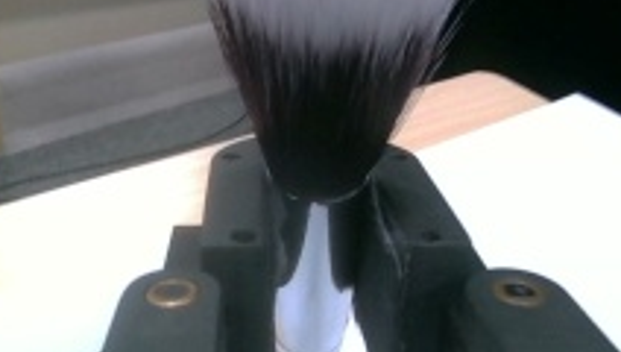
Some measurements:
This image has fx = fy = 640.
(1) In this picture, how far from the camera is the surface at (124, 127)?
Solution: Around 1714 mm.
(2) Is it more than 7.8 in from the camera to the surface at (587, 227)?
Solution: Yes.
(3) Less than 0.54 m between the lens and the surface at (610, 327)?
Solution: Yes.
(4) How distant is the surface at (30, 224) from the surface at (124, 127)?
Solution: Around 1362 mm.
